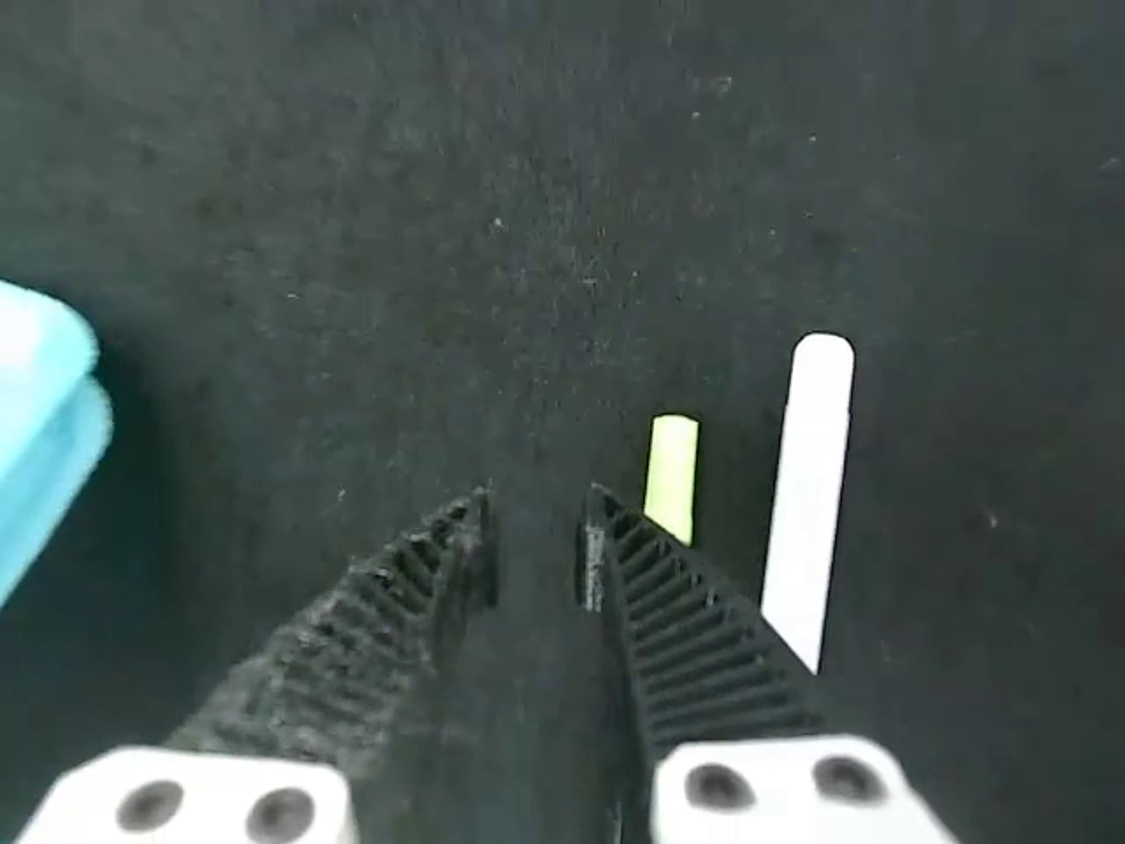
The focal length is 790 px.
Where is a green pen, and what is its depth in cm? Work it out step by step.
Location: (672, 472)
Endpoints: (645, 478), (694, 481)
Size in pixels = sqrt((694 - 645)**2 + (481 - 478)**2) = 49 px
Actual size ~ 1.1 cm
Distance from the camera = focal length * actual size / size in pixels = 790 * 1.1 / 49 = 17.7 cm
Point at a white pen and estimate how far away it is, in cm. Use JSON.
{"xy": [809, 479], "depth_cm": 17.1}
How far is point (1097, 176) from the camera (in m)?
0.179
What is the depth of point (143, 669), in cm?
17.3
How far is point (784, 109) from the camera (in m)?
0.178
